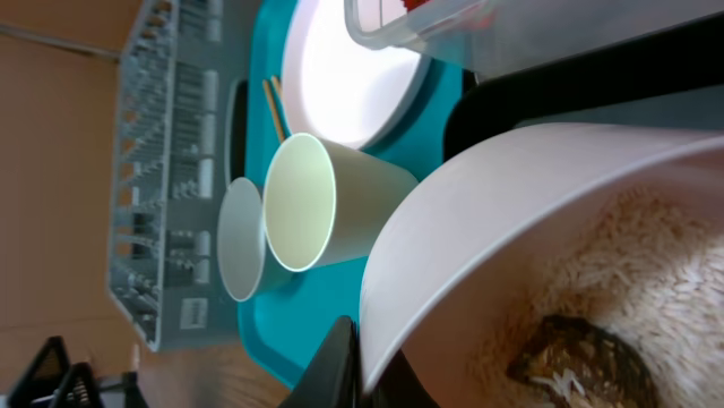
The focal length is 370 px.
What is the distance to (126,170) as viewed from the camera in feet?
2.553

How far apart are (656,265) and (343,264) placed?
22.8cm

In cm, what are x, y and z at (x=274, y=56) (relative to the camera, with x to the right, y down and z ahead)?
(-9.9, -17.1, 42.7)

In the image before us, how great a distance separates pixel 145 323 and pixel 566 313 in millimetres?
504

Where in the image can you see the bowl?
[475, 215]

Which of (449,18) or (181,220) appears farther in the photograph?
(181,220)

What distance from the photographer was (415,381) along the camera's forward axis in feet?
0.205

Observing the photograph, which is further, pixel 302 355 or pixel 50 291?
pixel 50 291

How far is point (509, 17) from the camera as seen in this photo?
0.117 metres

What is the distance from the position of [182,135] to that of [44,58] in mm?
763

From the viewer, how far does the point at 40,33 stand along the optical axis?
0.816 m

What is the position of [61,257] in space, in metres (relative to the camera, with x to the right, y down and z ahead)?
(-0.720, 0.134, 0.880)

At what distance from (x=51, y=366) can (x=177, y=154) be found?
13.20 inches

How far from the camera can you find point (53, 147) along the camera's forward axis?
874 mm

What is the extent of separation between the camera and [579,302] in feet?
0.424

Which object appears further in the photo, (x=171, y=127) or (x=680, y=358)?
(x=171, y=127)

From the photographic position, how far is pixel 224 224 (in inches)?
15.81

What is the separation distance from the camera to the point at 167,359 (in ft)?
2.350
